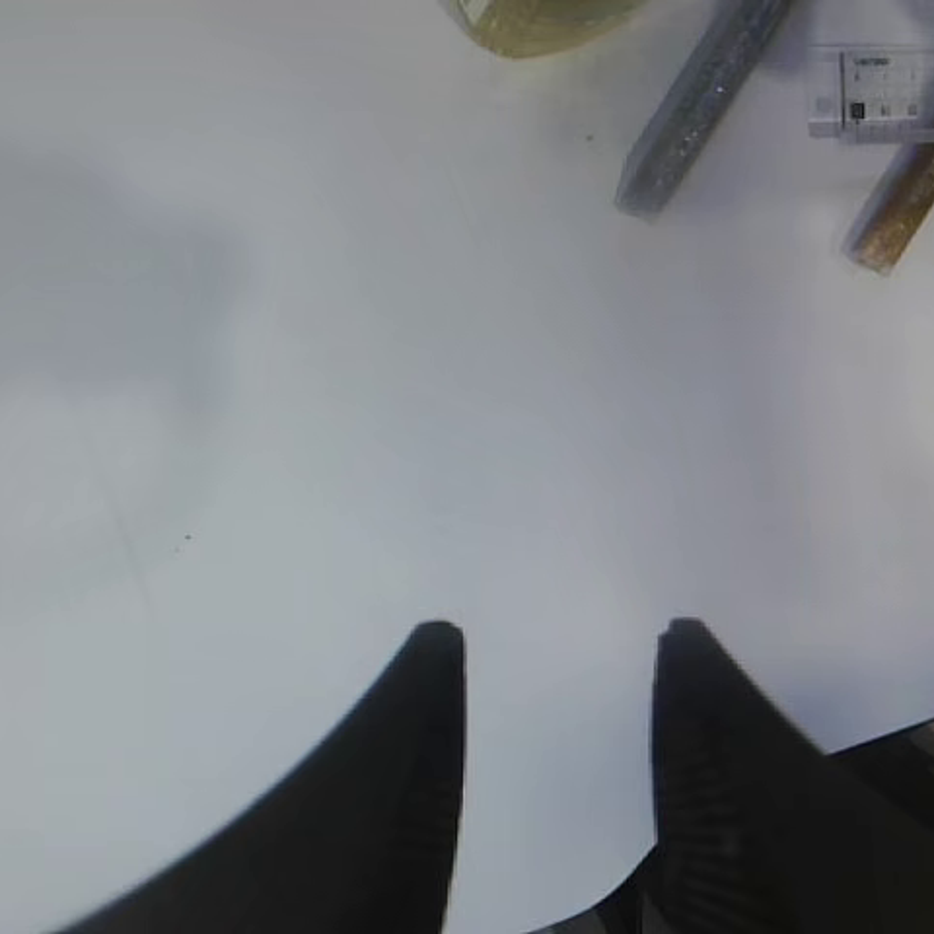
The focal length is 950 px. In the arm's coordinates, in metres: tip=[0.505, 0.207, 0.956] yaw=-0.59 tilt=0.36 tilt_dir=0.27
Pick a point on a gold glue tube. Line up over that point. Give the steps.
Gold glue tube: at (886, 234)
Spot straight below the gripper: (414, 477)
Offset right in the picture ≈ 0.162 m
Offset up in the picture ≈ 0.080 m
Picture right, in the arm's axes = (cos(yaw), sin(yaw)) = (cos(-0.59), sin(-0.59)) = (0.831, -0.556)
Picture up, in the arm's axes = (-sin(yaw), cos(yaw)) = (0.556, 0.831)
Move = offset right × picture right + offset up × picture up = 0.162 × (0.831, -0.556) + 0.080 × (0.556, 0.831) = (0.179, -0.024) m
Target = tip + move = (0.505, 0.207) + (0.179, -0.024) = (0.684, 0.183) m
Length of the move = √(0.179² + (-0.024)²) = 0.181 m
Lined up already (within 0.02 m)? 0.181 ≥ 0.02, so no
